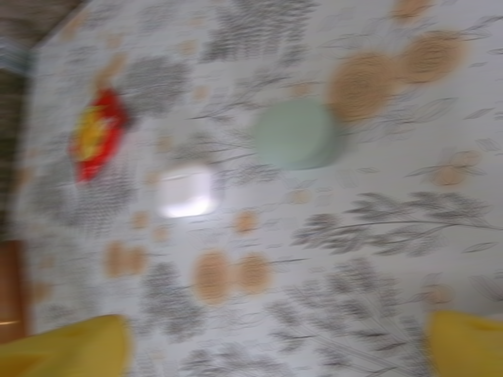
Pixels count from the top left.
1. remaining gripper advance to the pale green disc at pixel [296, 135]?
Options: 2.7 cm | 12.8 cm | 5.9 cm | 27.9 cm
12.8 cm
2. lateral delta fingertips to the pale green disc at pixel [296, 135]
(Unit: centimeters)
right: 1.3 cm
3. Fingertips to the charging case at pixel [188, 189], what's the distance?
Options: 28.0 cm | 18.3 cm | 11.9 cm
18.3 cm
